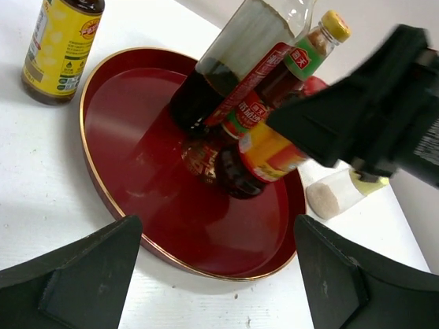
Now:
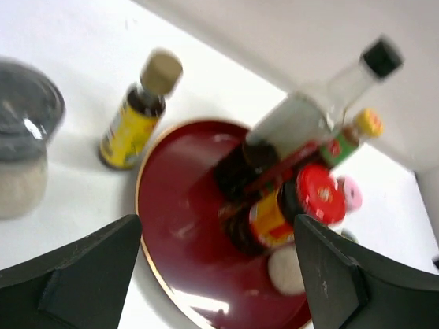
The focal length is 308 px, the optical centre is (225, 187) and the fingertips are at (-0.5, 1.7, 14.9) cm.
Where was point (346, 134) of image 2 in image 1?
[313, 42]
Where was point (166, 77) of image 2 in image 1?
out of view
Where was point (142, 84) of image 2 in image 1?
out of view
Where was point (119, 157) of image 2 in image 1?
[52, 81]
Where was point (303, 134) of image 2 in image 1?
[264, 47]
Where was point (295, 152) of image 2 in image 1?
[256, 69]
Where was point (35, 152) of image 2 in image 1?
out of view
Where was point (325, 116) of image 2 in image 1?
[287, 21]
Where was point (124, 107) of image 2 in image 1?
[48, 0]
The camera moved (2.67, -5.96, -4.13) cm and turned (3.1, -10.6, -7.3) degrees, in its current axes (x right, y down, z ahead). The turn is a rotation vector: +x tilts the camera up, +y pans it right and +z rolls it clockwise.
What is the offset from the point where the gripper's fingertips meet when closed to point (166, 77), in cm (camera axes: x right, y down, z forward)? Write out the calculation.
Same point in image 1: out of view, so can't triangulate
Depth by eye ≈ 24.8 cm
Right of the camera = (x − centre x) × depth / focal length = (166 − 225) × 24.8 / 308 = -4.8 cm
Down from the camera = (y − centre y) × depth / focal length = (77 − 187) × 24.8 / 308 = -8.9 cm
From the fingertips = (right, down, depth) − fingertips = (-4.8, -8.9, 24.8) − (-0.5, 1.7, 14.9) = (-4.3, -10.6, 9.9) cm
Between the fingers? no
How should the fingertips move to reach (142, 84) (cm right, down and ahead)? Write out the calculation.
Same point in image 1: out of view, so can't triangulate
Depth by eye ≈ 26.1 cm
Right of the camera = (x − centre x) × depth / focal length = (142 − 225) × 26.1 / 308 = -7.0 cm
Down from the camera = (y − centre y) × depth / focal length = (84 − 187) × 26.1 / 308 = -8.7 cm
From the fingertips = (right, down, depth) − fingertips = (-7.0, -8.7, 26.1) − (-0.5, 1.7, 14.9) = (-6.5, -10.4, 11.2) cm
Between the fingers? no
